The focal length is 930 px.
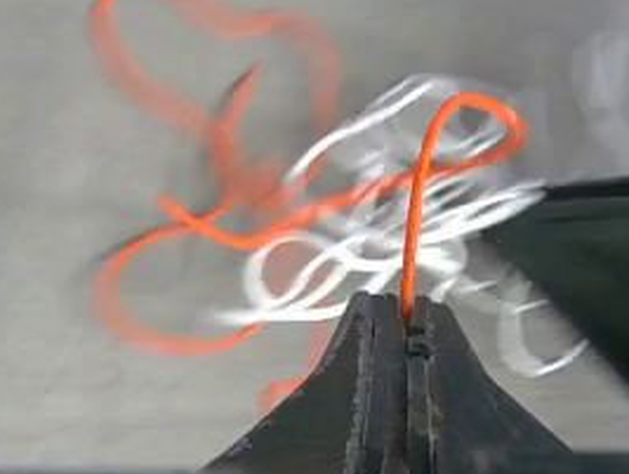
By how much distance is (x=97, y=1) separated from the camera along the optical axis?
26.4cm

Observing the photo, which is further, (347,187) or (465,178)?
(465,178)

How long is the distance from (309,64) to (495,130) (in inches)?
3.53

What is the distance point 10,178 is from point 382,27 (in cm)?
13.5

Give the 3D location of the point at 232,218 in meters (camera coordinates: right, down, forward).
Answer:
(-0.025, -0.006, 0.294)

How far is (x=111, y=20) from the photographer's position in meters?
0.27

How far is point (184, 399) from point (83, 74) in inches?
4.01

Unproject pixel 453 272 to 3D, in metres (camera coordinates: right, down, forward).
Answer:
(0.053, 0.013, 0.350)

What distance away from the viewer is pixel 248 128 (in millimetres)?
294

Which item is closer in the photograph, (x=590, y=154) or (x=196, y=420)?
(x=196, y=420)

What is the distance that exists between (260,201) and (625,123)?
0.626ft

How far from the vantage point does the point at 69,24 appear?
260 mm

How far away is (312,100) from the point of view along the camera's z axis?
30.7 centimetres

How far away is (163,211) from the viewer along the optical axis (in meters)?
0.28

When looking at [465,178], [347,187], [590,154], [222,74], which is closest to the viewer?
[222,74]

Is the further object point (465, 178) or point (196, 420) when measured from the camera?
point (465, 178)

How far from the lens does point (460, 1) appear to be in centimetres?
33.9

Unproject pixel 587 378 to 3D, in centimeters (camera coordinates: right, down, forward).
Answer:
(12.2, 6.3, 40.4)

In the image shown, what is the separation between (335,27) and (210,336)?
0.11 m

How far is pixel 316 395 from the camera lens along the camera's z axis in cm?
10.3

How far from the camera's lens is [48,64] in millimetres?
258

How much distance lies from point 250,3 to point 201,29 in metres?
0.02

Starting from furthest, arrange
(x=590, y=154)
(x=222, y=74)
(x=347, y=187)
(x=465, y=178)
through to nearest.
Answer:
(x=590, y=154)
(x=465, y=178)
(x=347, y=187)
(x=222, y=74)
